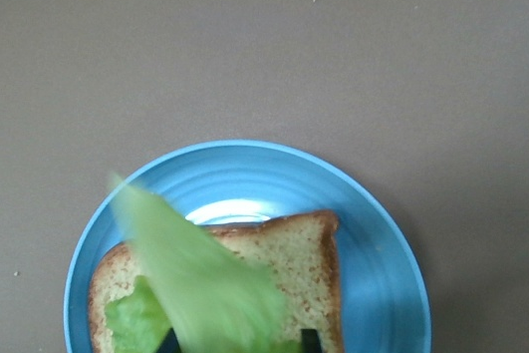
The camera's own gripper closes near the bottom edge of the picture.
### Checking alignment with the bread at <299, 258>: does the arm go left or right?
Right.

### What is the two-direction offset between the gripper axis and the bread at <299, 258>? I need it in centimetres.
2.5 centimetres to the right and 3.1 centimetres up.

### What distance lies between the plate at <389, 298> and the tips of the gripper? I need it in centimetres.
Approximately 8.6 centimetres.

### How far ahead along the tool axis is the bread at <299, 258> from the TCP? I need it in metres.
Approximately 0.037 metres.

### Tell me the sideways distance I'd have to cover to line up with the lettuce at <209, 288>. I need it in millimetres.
14 millimetres to the left.

